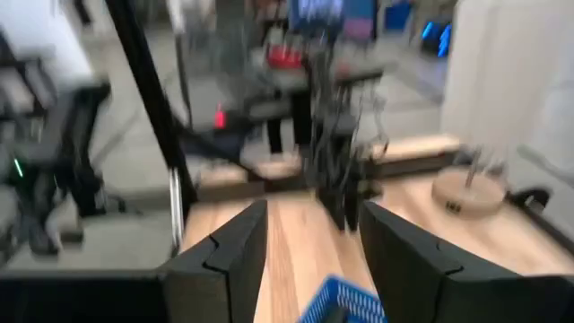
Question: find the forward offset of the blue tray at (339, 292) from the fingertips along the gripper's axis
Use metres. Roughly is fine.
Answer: Around 0.26 m.

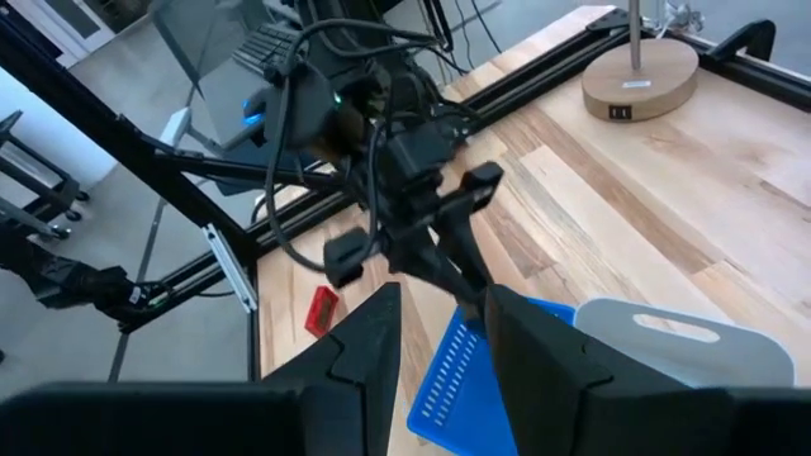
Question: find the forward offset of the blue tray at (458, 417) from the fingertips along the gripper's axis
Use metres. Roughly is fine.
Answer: Around 0.22 m.

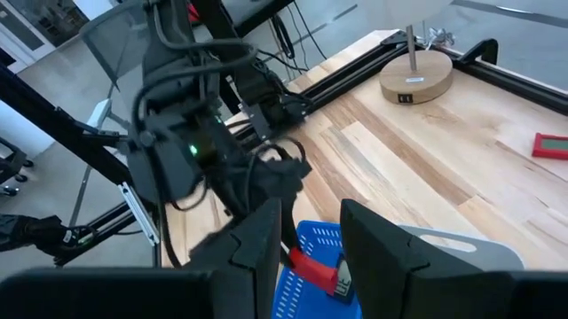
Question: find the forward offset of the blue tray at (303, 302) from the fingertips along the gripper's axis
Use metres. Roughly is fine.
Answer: Around 0.22 m.

